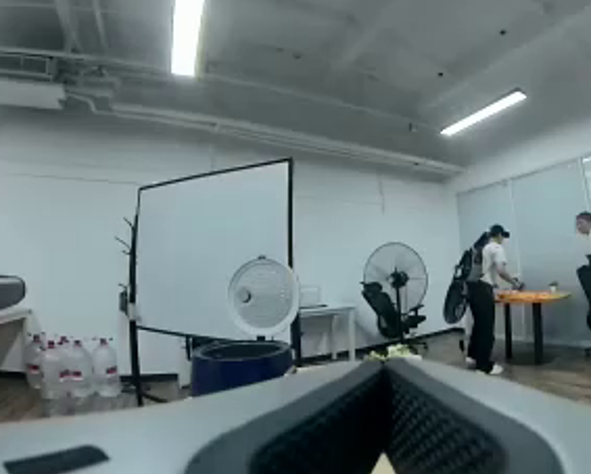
farthest of the cooker at column 241, row 362 and point column 209, row 76:
point column 209, row 76
point column 161, row 57 range from camera (feet):
11.4
est. distance point column 408, row 44 to the cooker at column 241, row 362 (feet):
12.1
camera range to point column 184, row 257 (feet):
5.8
